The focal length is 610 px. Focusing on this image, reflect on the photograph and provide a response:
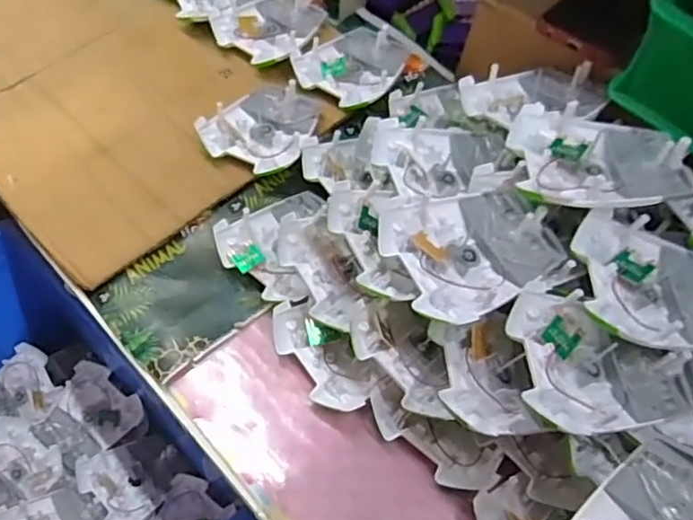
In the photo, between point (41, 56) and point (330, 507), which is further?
point (41, 56)

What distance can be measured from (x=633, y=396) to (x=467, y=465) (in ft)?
0.376

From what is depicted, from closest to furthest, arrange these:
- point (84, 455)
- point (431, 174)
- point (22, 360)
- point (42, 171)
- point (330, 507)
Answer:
point (330, 507)
point (431, 174)
point (42, 171)
point (84, 455)
point (22, 360)

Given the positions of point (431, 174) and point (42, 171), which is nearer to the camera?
point (431, 174)

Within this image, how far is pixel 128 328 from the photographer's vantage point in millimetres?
479

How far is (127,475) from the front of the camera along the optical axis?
64.3 cm

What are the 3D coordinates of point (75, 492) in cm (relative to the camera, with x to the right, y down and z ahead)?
(-30.0, 25.7, 61.5)

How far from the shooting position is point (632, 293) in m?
0.418

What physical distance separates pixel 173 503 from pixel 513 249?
45.7 centimetres

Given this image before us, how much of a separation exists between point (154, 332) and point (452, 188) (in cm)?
26.0

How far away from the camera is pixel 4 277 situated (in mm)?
631

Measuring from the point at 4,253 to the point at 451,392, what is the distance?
0.495 m

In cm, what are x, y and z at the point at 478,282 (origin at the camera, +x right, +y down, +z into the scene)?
(8.6, 1.7, 42.3)

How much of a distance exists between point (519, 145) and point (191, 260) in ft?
0.899

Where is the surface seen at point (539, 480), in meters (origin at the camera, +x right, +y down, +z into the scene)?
(0.129, 0.151, 0.416)

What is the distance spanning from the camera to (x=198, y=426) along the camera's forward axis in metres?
0.442

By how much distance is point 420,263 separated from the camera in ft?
1.365

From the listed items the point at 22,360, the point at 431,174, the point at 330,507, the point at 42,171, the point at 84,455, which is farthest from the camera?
the point at 22,360

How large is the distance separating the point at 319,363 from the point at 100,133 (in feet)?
1.083

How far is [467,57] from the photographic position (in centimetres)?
62.9

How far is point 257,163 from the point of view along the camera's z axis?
0.563 m

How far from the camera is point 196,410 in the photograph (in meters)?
0.449

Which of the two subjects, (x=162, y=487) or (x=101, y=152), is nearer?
(x=101, y=152)
